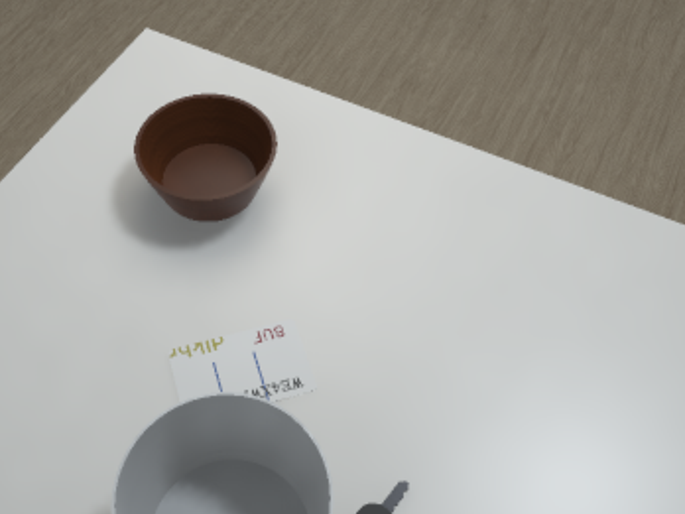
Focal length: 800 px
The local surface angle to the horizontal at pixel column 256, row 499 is 0 deg.
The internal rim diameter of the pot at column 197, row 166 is 9.5 centimeters.
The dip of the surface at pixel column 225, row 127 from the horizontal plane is 71 deg.
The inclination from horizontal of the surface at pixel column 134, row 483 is 87 deg.
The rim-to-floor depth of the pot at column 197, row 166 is 3.8 centimeters.
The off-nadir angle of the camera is 35 deg.
